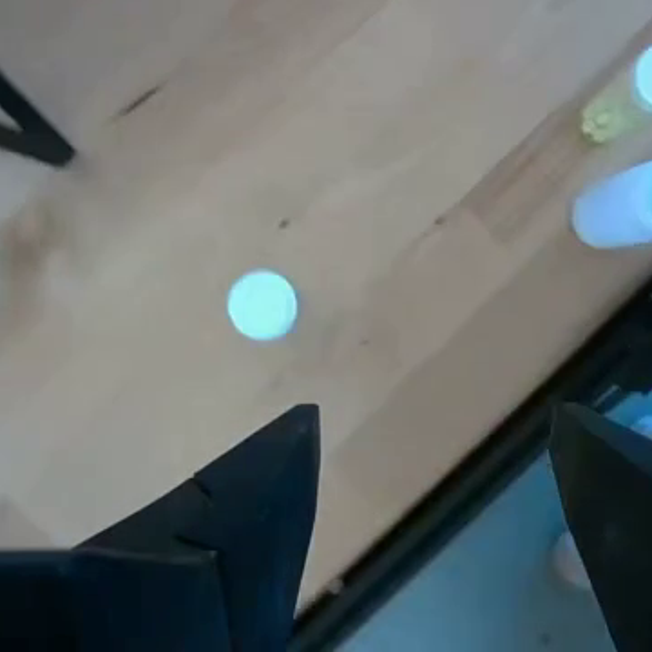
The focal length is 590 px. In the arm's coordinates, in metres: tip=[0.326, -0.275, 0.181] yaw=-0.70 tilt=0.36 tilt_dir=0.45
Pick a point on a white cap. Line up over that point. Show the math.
White cap: pixel (261, 296)
Spot straight below the gripper: (345, 361)
Gap right in the image ≈ -0.037 m
Gap up in the image ≈ 0.030 m
Image right, in the arm's axes = (cos(yaw), sin(yaw)) = (cos(-0.70), sin(-0.70)) = (0.765, -0.644)
Image up, in the arm's axes = (-sin(yaw), cos(yaw)) = (0.644, 0.765)
Move = gap right * image right + gap up * image up = -0.037 * (0.765, -0.644) + 0.030 * (0.644, 0.765) = (-0.009, 0.047) m
Goal = tip + move = (0.326, -0.275) + (-0.009, 0.047) = (0.317, -0.228) m
Distance to move = sqrt((-0.009)^2 + 0.047^2) = 0.048 m
Lined up already (within 0.02 m)? 0.048 >= 0.02, so no
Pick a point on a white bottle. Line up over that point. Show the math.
White bottle: pixel (640, 207)
Spot straight below the gripper: (345, 361)
Gap right in the image ≈ 0.114 m
Gap up in the image ≈ 0.066 m
Image right, in the arm's axes = (cos(yaw), sin(yaw)) = (cos(-0.70), sin(-0.70)) = (0.765, -0.644)
Image up, in the arm's axes = (-sin(yaw), cos(yaw)) = (0.644, 0.765)
Move = gap right * image right + gap up * image up = 0.114 * (0.765, -0.644) + 0.066 * (0.644, 0.765) = (0.130, -0.023) m
Goal = tip + move = (0.326, -0.275) + (0.130, -0.023) = (0.456, -0.298) m
Distance to move = sqrt(0.130^2 + (-0.023)^2) = 0.132 m
Lined up already (within 0.02 m)? 0.132 >= 0.02, so no
